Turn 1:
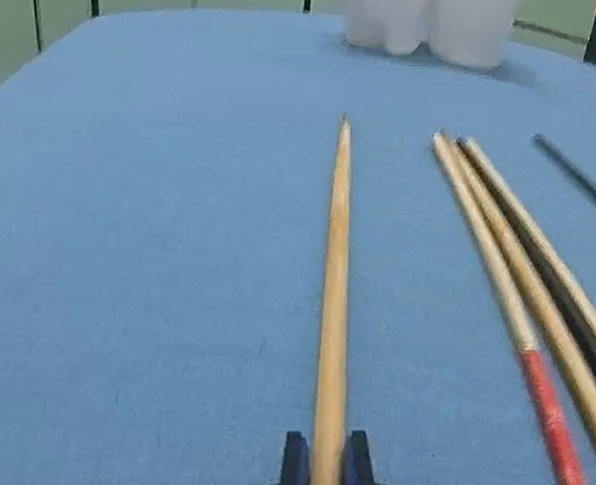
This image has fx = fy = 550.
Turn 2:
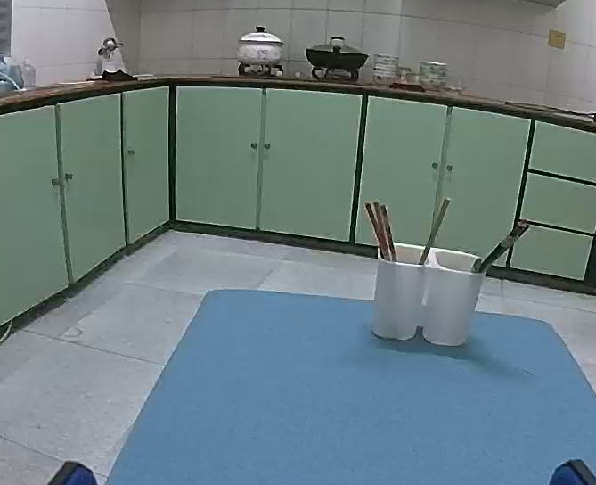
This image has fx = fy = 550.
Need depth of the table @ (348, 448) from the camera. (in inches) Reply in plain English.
From where the picture was taken, the table @ (348, 448) is about 21.6 in away.
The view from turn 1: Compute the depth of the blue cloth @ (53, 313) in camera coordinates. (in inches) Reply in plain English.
The blue cloth @ (53, 313) appears at a camera distance of 6.6 in.
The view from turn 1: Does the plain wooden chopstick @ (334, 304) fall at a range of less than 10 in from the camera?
yes
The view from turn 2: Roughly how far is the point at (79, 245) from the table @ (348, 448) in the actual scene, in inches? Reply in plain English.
The point at (79, 245) and the table @ (348, 448) sit about 70.0 in from each other.
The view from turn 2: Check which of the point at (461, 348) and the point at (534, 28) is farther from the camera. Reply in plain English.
Between the point at (461, 348) and the point at (534, 28), the object deeper in the scene is the point at (534, 28).
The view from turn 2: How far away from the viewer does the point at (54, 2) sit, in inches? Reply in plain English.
The distance between the lens and the point at (54, 2) is 93.0 in.
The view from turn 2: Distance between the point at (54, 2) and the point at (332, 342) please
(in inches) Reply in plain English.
The estimated distance from the point at (332, 342) to the point at (54, 2) is 96.6 in.
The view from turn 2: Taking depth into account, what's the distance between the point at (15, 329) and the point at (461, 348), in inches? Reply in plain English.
The actual distance between the point at (15, 329) and the point at (461, 348) is close to 63.2 in.
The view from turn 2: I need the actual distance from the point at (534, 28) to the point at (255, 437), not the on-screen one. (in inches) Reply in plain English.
Measured in 3D, the distance from the point at (534, 28) to the point at (255, 437) is 106.4 in.
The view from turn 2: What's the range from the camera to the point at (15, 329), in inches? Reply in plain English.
The distance from the camera to the point at (15, 329) is 69.2 in.
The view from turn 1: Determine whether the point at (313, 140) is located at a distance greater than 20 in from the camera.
no
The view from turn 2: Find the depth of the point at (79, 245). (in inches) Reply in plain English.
The point at (79, 245) appears at a camera distance of 80.9 in.
